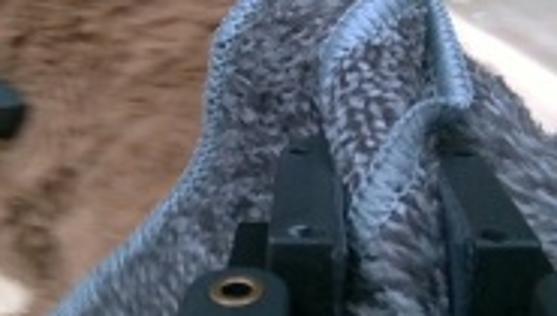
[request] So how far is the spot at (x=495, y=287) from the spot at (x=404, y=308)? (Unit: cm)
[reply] Around 1.2 centimetres.
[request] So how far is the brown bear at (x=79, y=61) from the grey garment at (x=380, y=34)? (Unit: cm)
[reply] Around 10.2 centimetres.
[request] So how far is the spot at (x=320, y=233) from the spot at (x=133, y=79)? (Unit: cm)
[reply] Around 11.3 centimetres.
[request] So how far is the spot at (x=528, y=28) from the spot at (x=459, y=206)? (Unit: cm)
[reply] Around 28.7 centimetres.
